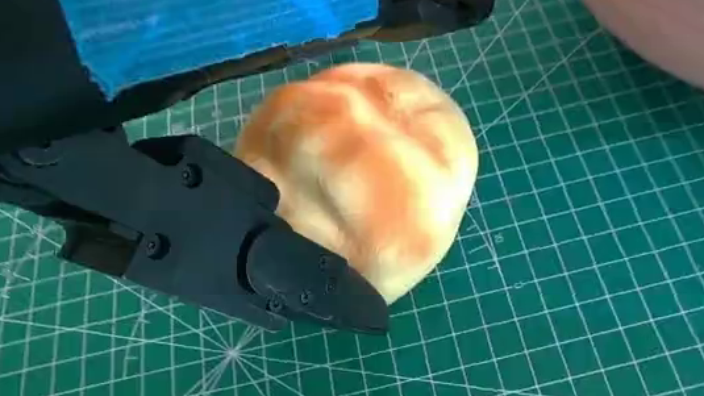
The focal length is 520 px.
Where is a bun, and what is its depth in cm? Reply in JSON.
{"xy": [359, 170], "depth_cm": 13.2}
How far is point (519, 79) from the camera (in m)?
0.195
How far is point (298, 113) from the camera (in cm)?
14.0
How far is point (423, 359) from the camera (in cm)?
15.3
